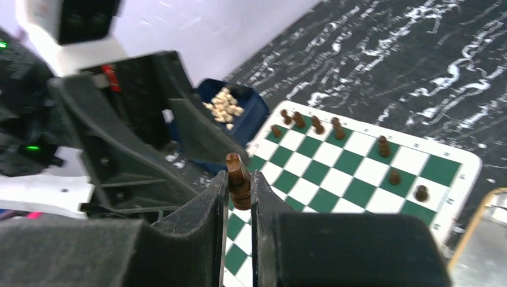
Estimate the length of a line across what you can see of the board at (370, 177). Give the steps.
Actual size ≈ 33.7 cm
Endpoints: (250, 144), (464, 203)
Apparent size = √((464 - 250)² + (203 - 144)²) = 222 px
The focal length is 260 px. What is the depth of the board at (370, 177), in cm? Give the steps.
Depth = focal length · actual size / apparent size = 260 · 33.7 / 222 = 39.5 cm
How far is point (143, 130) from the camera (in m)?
0.21
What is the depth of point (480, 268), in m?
0.27
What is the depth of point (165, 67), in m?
0.21
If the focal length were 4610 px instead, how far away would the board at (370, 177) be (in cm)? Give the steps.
Depth = focal length · actual size / apparent size = 4610 · 33.7 / 222 = 699.8 cm
